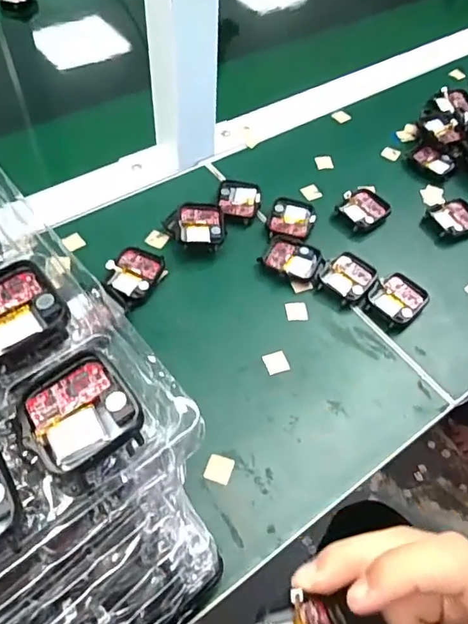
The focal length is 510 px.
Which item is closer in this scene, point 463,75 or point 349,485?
point 349,485

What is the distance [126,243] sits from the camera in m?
0.41

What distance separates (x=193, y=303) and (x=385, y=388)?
153mm

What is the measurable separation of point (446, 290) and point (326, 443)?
0.17 metres

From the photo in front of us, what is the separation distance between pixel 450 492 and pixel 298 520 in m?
0.90

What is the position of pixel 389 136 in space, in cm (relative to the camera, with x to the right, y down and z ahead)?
(15.8, -17.8, 51.8)

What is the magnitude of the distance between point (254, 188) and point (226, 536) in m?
0.28

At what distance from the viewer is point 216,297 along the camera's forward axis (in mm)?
389

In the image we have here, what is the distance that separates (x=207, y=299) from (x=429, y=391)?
17.3 cm

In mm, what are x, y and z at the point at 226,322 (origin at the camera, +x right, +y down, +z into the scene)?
(-5, 8, 377)

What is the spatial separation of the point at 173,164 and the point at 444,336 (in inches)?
10.76

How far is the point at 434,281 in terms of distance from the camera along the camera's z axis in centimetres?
40.9

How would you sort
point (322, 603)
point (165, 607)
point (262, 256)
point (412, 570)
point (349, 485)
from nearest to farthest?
point (412, 570)
point (322, 603)
point (165, 607)
point (349, 485)
point (262, 256)

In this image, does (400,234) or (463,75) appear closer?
(400,234)

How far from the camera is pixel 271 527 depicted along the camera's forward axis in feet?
0.96

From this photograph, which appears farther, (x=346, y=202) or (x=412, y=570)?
(x=346, y=202)

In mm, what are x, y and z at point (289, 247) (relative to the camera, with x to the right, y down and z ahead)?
(45, -52, 408)

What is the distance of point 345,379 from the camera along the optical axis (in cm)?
35.1

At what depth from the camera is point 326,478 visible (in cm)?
30.6

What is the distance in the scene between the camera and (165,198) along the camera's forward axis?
45.2 centimetres

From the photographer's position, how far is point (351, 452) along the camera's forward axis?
1.043 ft

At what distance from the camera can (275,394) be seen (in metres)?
0.34

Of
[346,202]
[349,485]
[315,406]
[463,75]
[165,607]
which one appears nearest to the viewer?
[165,607]
